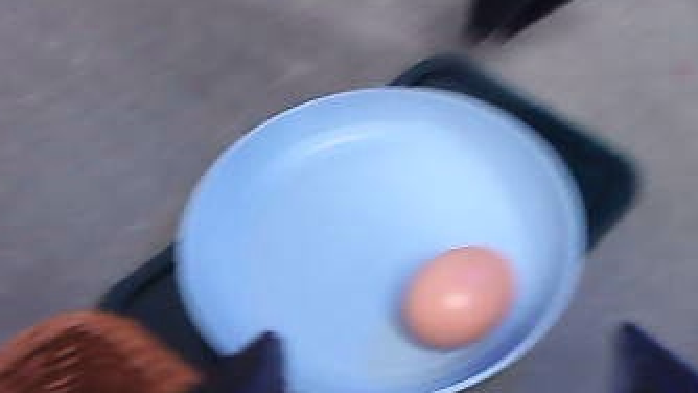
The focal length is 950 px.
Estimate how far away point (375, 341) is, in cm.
47.0
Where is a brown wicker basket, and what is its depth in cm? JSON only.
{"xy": [74, 385], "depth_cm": 41.2}
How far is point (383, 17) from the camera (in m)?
0.66
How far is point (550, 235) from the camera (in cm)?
50.5
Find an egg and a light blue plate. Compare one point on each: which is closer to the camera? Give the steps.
Egg: at (460, 293), depth: about 45.6 cm
Light blue plate: at (316, 218), depth: about 52.5 cm
Depths: 45.6 < 52.5
Closer: egg
